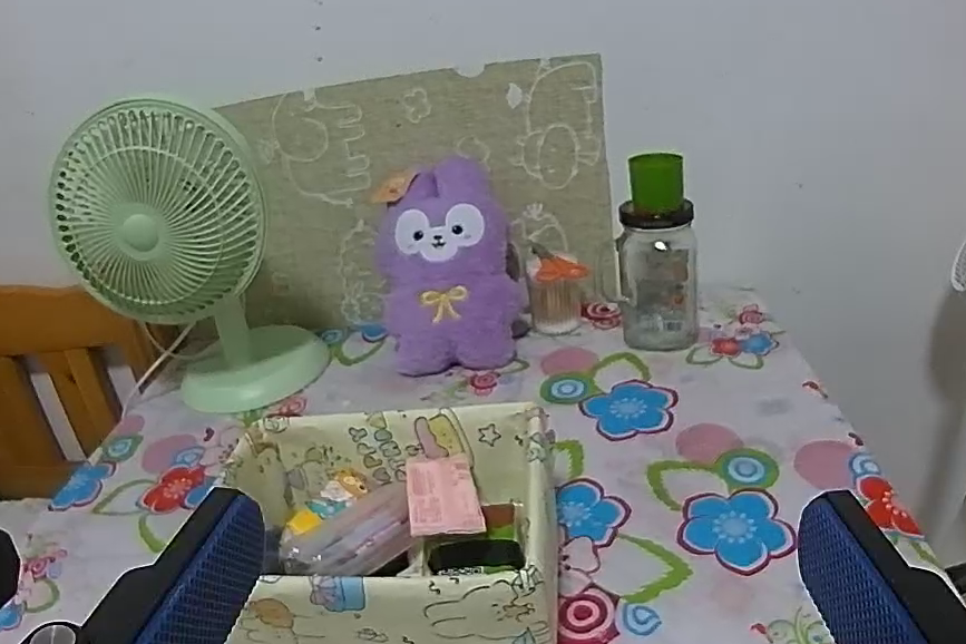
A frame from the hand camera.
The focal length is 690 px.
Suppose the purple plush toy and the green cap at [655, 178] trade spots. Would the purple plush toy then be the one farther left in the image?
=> No.
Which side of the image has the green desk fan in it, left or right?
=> Left.
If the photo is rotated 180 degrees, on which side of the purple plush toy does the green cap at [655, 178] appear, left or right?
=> Left.
